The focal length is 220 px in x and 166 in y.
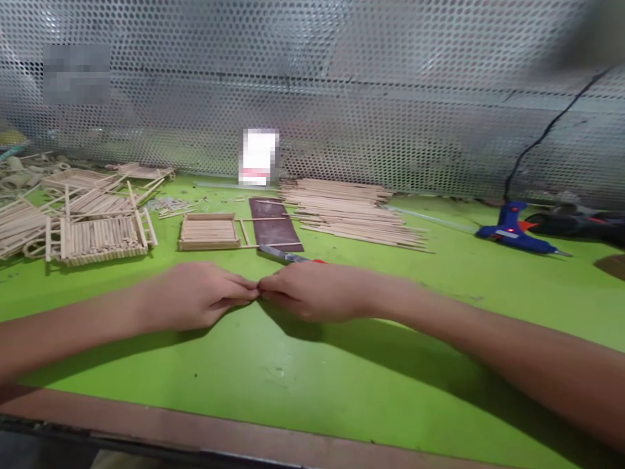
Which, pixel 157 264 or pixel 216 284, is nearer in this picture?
pixel 216 284

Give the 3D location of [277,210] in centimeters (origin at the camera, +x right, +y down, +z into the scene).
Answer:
(-7.5, -6.8, 47.0)

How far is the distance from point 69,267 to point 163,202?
0.231 meters

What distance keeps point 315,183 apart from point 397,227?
22.8 cm

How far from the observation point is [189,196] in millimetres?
432

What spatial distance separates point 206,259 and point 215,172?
1.282 ft

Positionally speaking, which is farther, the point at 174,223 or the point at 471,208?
the point at 471,208

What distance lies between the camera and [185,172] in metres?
0.522

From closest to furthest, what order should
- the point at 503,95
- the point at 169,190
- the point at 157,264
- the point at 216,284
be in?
the point at 216,284 → the point at 157,264 → the point at 169,190 → the point at 503,95

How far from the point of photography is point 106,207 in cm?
29.4

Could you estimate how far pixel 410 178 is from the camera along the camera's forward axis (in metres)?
0.670

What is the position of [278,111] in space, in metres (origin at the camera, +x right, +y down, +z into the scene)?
(-0.072, -0.346, 0.466)

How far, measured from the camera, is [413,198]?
0.716 metres

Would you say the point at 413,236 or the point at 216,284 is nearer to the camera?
the point at 216,284

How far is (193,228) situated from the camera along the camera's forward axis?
0.332m

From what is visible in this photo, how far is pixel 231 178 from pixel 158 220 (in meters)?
0.294

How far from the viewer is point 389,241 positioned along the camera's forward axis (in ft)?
1.517

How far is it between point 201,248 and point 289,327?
18.4 cm

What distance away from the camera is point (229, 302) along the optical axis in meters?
0.223

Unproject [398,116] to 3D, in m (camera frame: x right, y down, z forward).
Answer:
(0.158, -0.312, 0.518)

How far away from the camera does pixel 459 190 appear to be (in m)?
0.738

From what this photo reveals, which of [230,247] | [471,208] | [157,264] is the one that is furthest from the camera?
[471,208]

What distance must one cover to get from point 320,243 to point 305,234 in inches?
1.34
